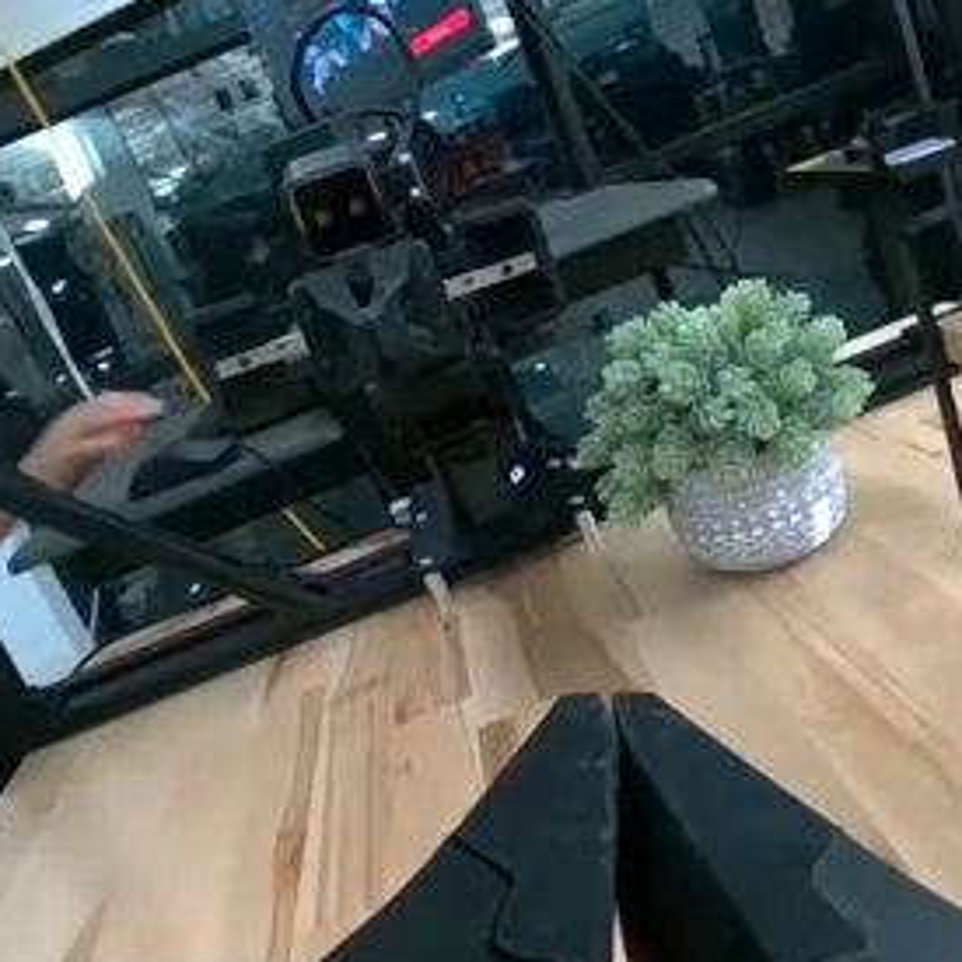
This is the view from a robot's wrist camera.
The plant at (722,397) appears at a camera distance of 54.2 centimetres.
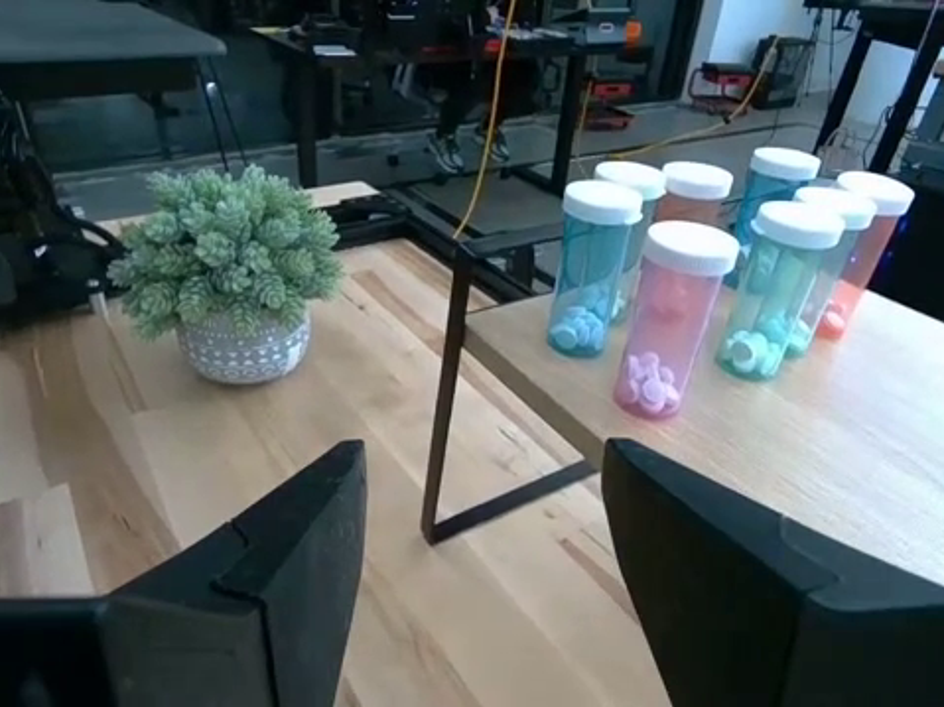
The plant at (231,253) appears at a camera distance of 38.7 centimetres.
